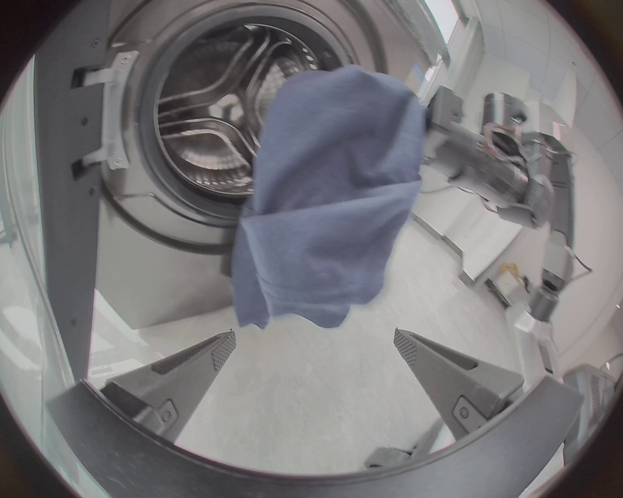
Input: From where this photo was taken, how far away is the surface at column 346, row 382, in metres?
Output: 0.400 m.
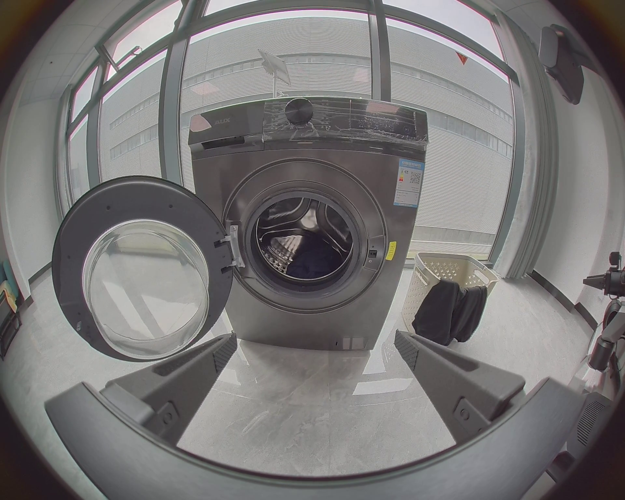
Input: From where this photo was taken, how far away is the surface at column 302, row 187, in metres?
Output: 0.383 m.
